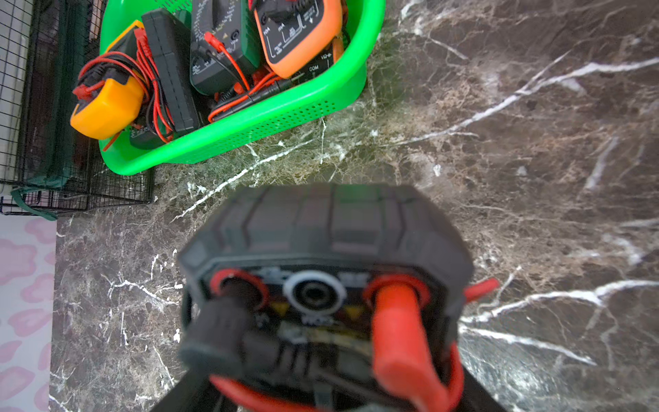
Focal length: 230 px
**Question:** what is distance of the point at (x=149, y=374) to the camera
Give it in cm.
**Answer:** 37.4 cm.

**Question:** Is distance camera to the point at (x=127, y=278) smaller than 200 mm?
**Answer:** No.

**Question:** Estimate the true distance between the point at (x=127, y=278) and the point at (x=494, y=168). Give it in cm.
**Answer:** 57.8 cm.

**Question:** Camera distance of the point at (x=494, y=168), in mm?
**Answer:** 213 mm.

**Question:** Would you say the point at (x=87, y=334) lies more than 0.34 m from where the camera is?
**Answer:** Yes.

